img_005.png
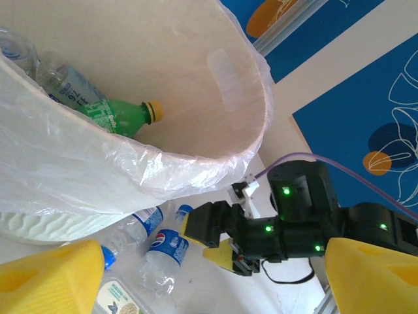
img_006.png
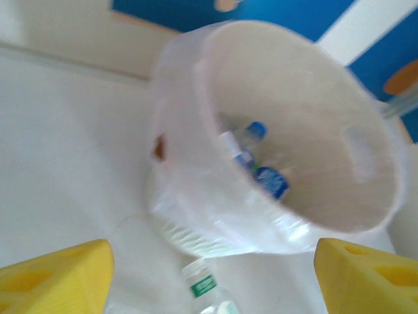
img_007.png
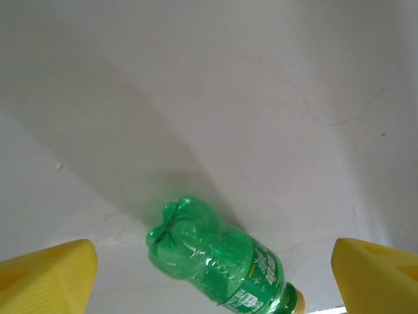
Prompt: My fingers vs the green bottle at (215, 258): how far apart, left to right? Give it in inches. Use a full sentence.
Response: The arm's lateral step to align the jaws with the green bottle at (215, 258) is 0.1 inches right.

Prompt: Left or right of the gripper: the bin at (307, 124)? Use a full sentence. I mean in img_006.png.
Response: For alignment with the bin at (307, 124), the direction of travel is right.

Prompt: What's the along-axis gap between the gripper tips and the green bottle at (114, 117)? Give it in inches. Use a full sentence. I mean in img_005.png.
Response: The remaining forward travel before the fingers are even with the green bottle at (114, 117) is 9.3 inches.

